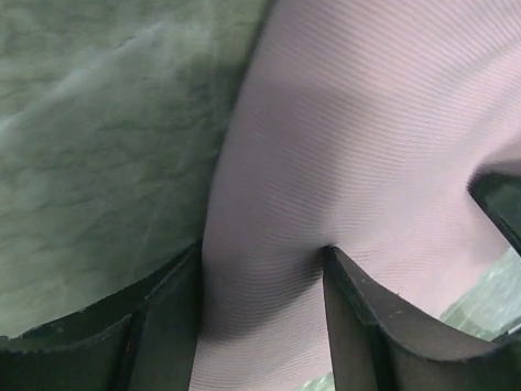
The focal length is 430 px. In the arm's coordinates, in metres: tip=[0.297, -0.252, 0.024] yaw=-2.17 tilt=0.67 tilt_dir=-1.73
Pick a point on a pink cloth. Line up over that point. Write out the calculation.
Pink cloth: at (426, 78)
Spot straight below the gripper: (263, 253)
Error right in the picture ≈ 0.052 m
Error up in the picture ≈ 0.056 m
Picture right, in the arm's axes = (cos(yaw), sin(yaw)) = (cos(-2.17), sin(-2.17)) = (-0.564, -0.826)
Picture up, in the arm's axes = (-sin(yaw), cos(yaw)) = (0.826, -0.564)
Move = error right * picture right + error up * picture up = 0.052 * (-0.564, -0.826) + 0.056 * (0.826, -0.564) = (0.017, -0.075) m
Target = tip + move = (0.297, -0.252) + (0.017, -0.075) = (0.314, -0.327) m
Length of the move = sqrt(0.017^2 + (-0.075)^2) = 0.077 m
Lined up already (within 0.02 m)? 0.077 >= 0.02, so no
